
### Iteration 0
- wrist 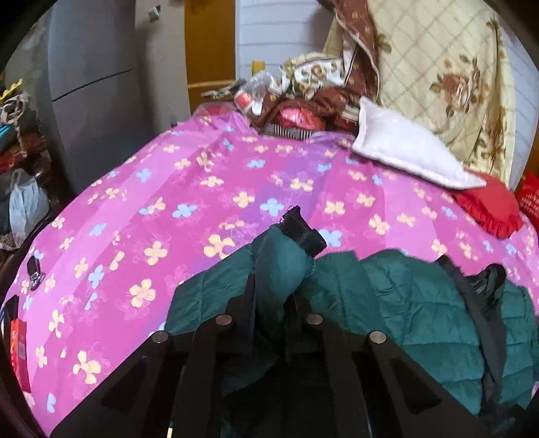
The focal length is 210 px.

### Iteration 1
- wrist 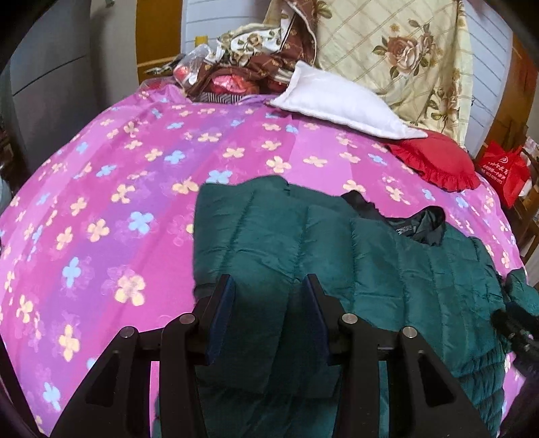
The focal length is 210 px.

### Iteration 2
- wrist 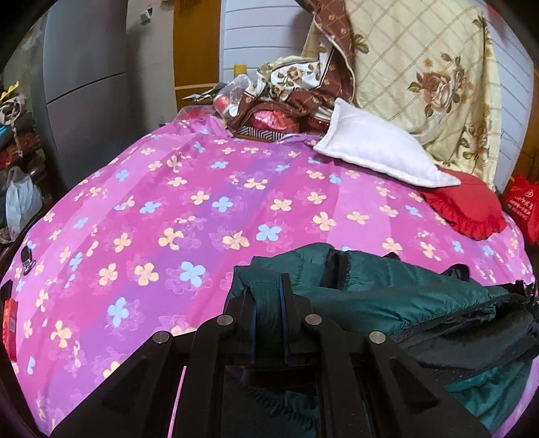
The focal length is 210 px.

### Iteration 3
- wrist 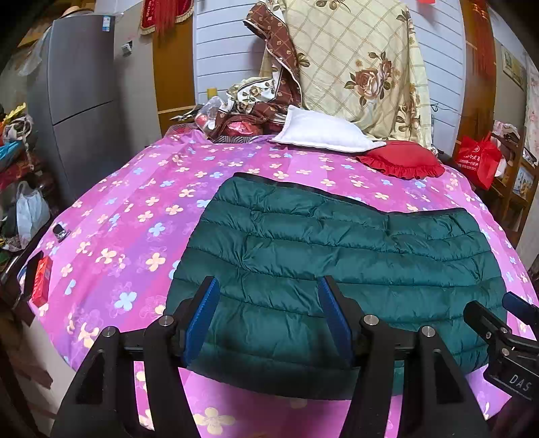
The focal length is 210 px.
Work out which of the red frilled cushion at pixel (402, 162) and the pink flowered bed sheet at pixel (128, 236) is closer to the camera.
pink flowered bed sheet
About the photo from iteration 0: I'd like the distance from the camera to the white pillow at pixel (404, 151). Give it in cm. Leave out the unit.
43.3
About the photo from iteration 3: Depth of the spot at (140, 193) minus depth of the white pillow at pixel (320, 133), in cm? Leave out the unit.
-22.9
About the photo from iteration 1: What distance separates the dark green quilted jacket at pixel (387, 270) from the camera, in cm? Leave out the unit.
15.6
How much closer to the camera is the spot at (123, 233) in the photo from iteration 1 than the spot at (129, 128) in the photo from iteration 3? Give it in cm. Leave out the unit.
109.1
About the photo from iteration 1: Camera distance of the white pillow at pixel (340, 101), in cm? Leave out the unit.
45.3
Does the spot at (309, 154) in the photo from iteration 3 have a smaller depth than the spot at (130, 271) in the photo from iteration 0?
no
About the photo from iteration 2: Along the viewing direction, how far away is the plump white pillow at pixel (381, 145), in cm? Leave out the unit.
47.3
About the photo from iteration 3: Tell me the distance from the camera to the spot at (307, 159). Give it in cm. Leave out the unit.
65.6
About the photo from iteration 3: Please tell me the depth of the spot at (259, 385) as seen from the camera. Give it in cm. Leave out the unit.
13.7
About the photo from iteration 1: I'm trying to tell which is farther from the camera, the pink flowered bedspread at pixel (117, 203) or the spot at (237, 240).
pink flowered bedspread at pixel (117, 203)
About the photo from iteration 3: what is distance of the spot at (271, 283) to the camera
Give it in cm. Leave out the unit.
18.8
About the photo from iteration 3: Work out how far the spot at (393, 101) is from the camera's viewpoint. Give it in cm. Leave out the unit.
79.0
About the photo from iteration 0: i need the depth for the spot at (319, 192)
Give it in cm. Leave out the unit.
36.7
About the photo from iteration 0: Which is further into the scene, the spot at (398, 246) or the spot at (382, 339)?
spot at (398, 246)
